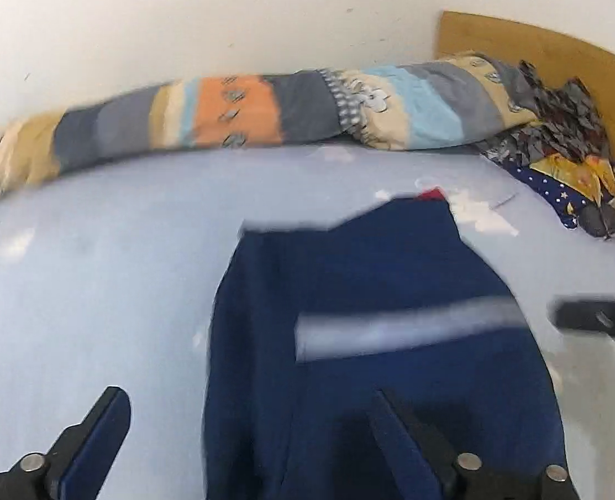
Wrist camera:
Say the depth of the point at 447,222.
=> 347 mm, roughly.
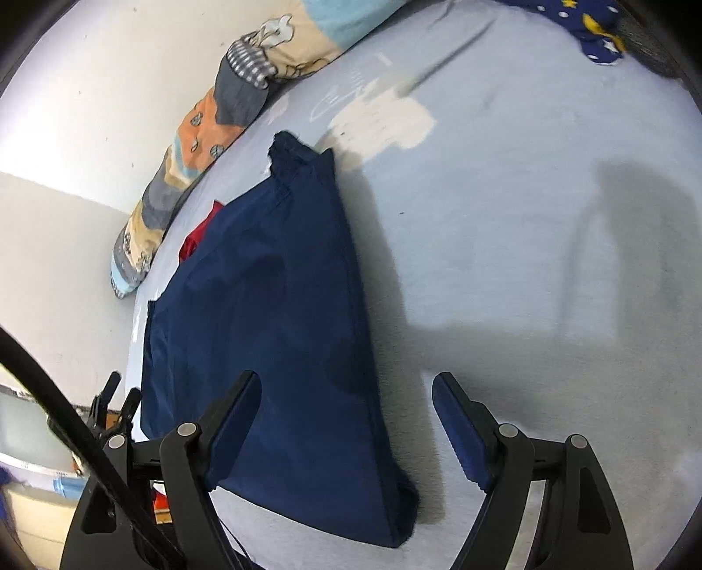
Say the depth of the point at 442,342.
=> 107 mm, roughly.
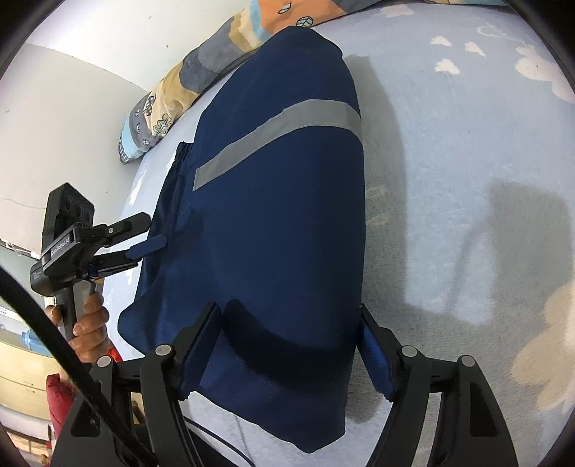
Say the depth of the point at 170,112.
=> 577 mm, roughly.
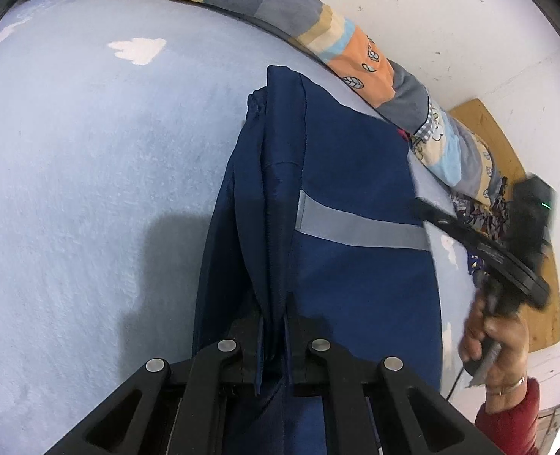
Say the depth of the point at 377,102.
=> 485 mm, roughly.
